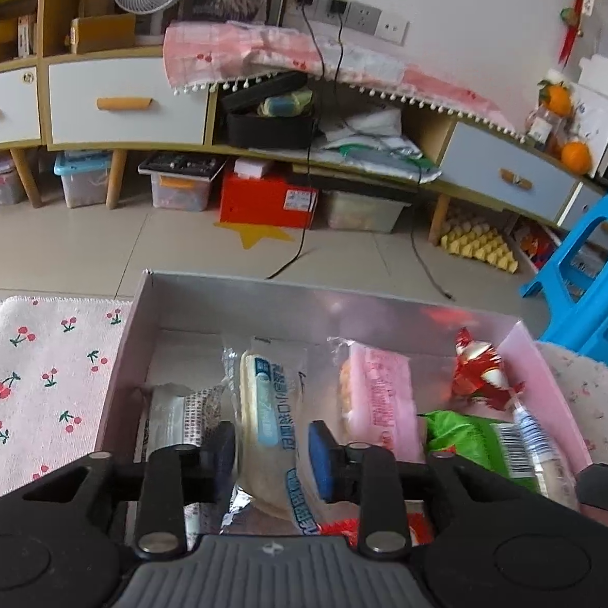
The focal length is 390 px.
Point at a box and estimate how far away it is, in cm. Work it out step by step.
Pixel: (267, 200)
Opposite edges: (221, 195), (316, 203)
Size in the image = √((316 - 221)² + (203 - 195)²) = 95 px
Physical size ≈ 22.6 cm
Distance from the camera = focal length · physical size / size in the image = 390 · 22.6 / 95 = 92.8 cm
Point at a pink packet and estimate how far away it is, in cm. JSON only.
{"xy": [379, 414], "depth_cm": 18.1}
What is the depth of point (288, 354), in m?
0.227
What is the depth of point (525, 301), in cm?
94.4
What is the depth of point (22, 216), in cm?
81.9
